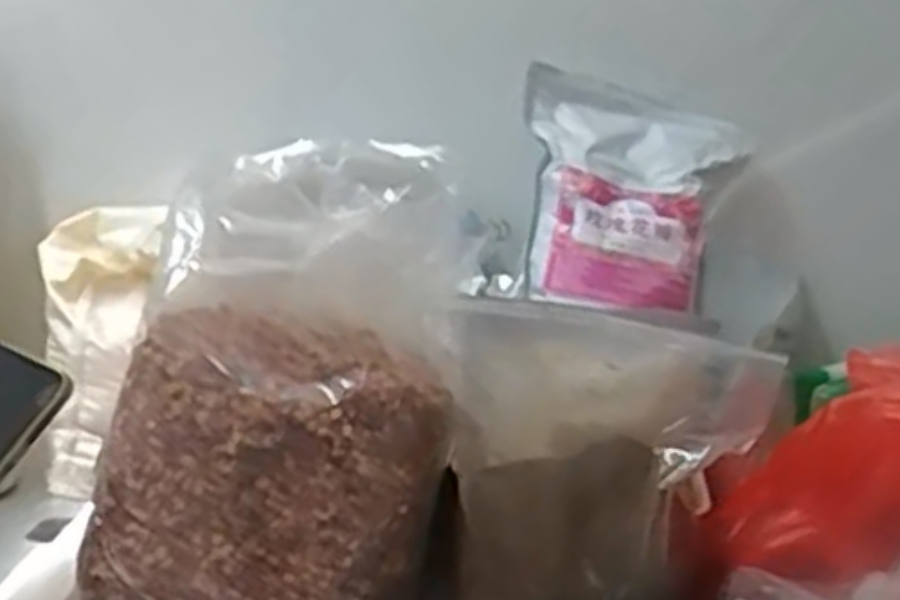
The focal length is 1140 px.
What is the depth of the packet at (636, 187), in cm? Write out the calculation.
Edges: (616, 86), (616, 308)
True span ≈ 17.0 cm
Span in the image = 308 - 86 = 222 px
Depth = focal length * true span / span in the image = 1140 * 17.0 / 222 = 87.3 cm
